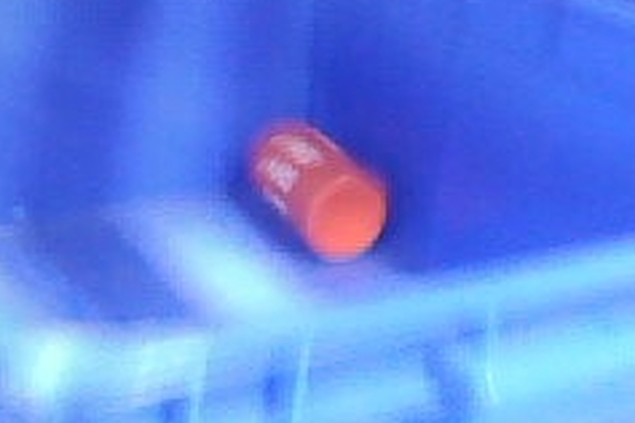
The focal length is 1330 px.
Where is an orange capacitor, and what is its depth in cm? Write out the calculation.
Position in the image: (325, 191)
Edge pixels: (289, 217), (350, 157)
Apparent size = sqrt((350 - 289)**2 + (217 - 157)**2) = 86 px
Real size ~ 4.4 cm
Distance from the camera = focal length * real size / apparent size = 1330 * 4.4 / 86 = 68.0 cm
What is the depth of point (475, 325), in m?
0.329
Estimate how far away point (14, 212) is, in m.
0.694
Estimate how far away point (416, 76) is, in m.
0.646
